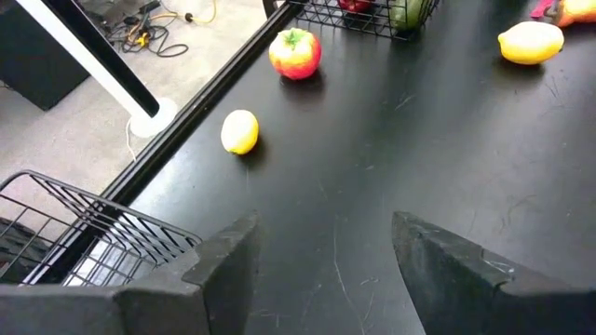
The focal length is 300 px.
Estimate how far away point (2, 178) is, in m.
1.877
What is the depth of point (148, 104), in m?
1.672
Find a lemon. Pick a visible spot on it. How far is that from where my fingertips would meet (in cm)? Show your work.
Where the fingertips would meet: pixel (328, 222), depth ≈ 11.0 cm
Lemon: pixel (533, 40), depth ≈ 38.8 cm
Ahead = object depth − fingertip depth = 38.8 − 11.0 = 27.8 cm
Right of the fingertips ≈ 29.2 cm
Down from the fingertips ≈ -18.8 cm
Distance = √(ahead² + right² + down²) = √(27.8² + 29.2² + (-18.8)²) = 44.5 cm
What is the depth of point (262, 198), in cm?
39.0
